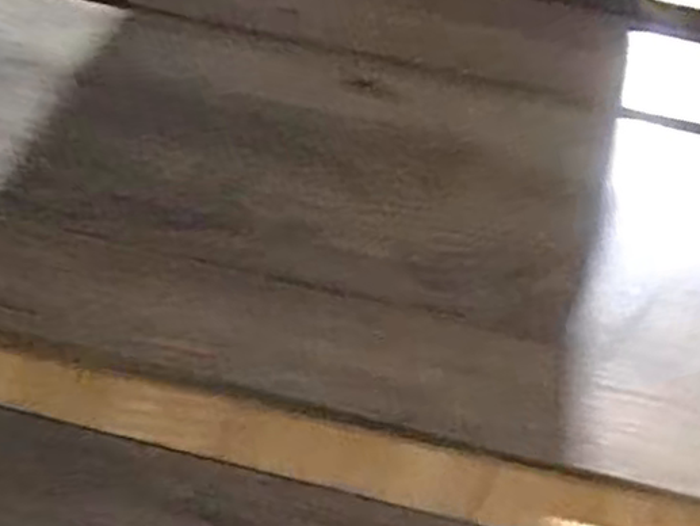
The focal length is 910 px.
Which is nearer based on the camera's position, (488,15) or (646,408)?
(646,408)

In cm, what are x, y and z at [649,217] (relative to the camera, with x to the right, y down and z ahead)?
(17.6, -2.7, 52.4)

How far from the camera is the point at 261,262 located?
0.543m

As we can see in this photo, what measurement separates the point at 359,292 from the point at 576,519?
0.580 ft

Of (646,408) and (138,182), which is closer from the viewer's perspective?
(646,408)

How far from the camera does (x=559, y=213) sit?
534 mm

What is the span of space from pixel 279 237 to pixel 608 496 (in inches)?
9.44

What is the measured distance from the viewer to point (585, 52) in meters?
0.562

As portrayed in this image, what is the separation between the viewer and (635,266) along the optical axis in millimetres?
512

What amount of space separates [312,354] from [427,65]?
19.6 centimetres

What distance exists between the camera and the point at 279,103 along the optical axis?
0.573 metres

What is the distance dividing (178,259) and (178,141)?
7.6 cm

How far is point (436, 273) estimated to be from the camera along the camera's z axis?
0.525m

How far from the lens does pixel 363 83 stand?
0.576 meters

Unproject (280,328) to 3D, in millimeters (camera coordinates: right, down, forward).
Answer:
(-38, 38, 526)

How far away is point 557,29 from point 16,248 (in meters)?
0.347

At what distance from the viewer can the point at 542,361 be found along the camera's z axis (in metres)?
0.492

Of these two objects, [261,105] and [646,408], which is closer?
[646,408]

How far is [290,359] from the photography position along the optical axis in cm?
51.7

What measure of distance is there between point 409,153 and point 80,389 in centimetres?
23.5

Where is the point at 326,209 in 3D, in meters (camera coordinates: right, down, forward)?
(-0.012, -0.030, 0.548)
